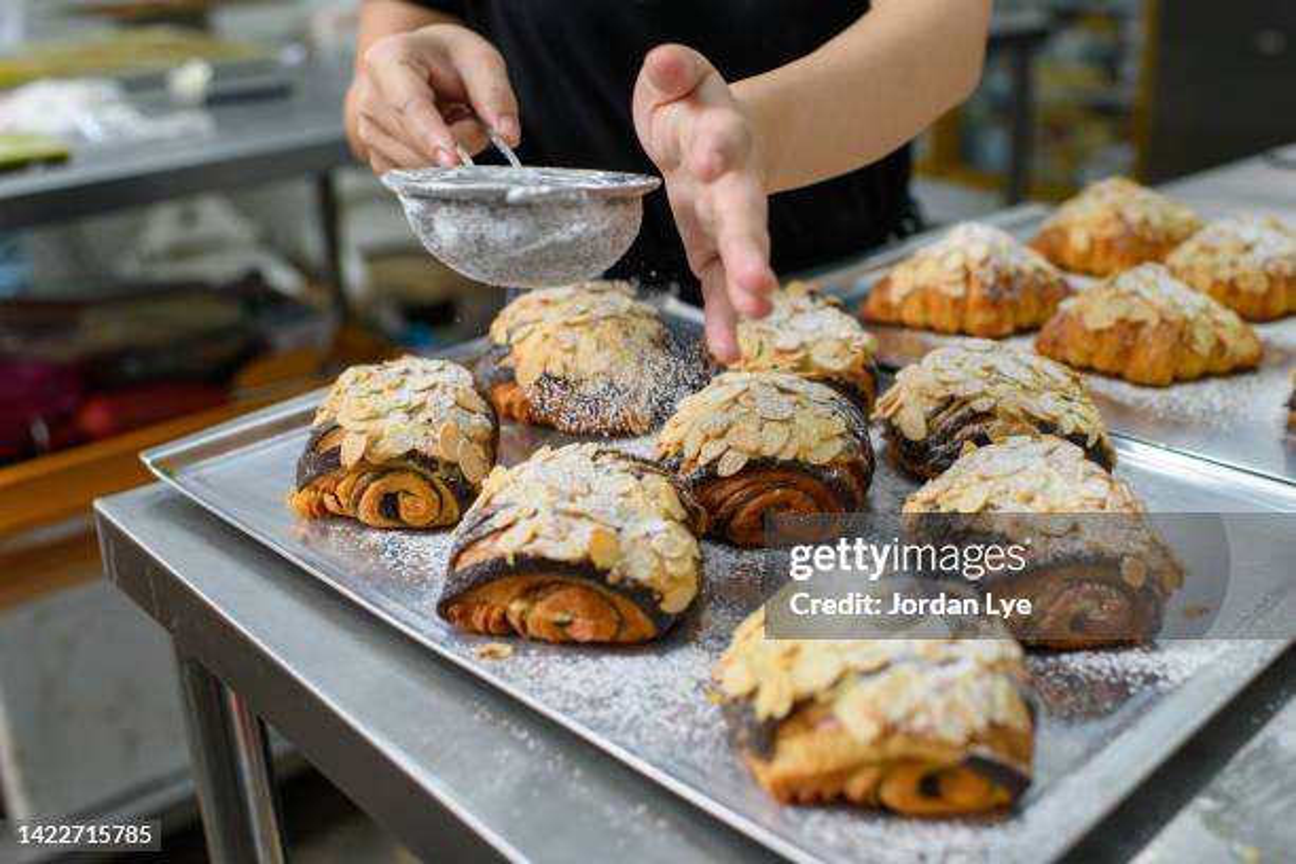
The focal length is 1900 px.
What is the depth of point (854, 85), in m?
0.837
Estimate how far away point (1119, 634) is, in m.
0.725
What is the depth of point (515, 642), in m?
0.745
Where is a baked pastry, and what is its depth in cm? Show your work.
Position in the image: (879, 718)
Opposite edges: (723, 697), (1032, 740)
Apparent span = √((1032 - 723)² + (740 - 697)²) = 312 px
Physical span ≈ 10.5 cm
Depth = focal length · physical span / apparent span = 1900 · 10.5 / 312 = 63.9 cm
